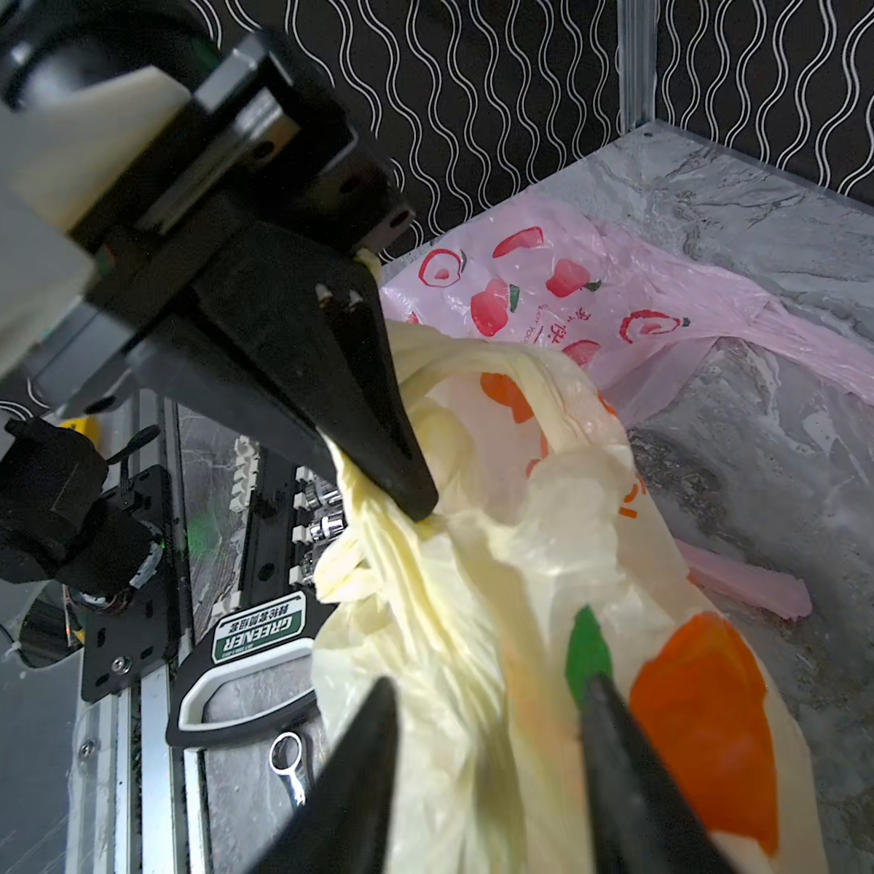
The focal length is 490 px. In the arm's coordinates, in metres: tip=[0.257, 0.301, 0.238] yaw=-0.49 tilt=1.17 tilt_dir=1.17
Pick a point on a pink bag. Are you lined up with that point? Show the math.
Pink bag: at (609, 303)
Spot straight below the gripper: (509, 724)
Offset right in the image ≈ 0.070 m
Offset up in the image ≈ 0.366 m
Image right, in the arm's axes = (cos(yaw), sin(yaw)) = (cos(-0.49), sin(-0.49)) = (0.882, -0.471)
Image up, in the arm's axes = (-sin(yaw), cos(yaw)) = (0.471, 0.882)
Move = offset right · image right + offset up · image up = 0.070 · (0.882, -0.471) + 0.366 · (0.471, 0.882) = (0.234, 0.290) m
New position = tip + move = (0.257, 0.301) + (0.234, 0.290) = (0.491, 0.591) m
Distance to move = √(0.234² + 0.290²) = 0.373 m
Lined up (within 0.02 m)? 0.373 ≥ 0.02, so no
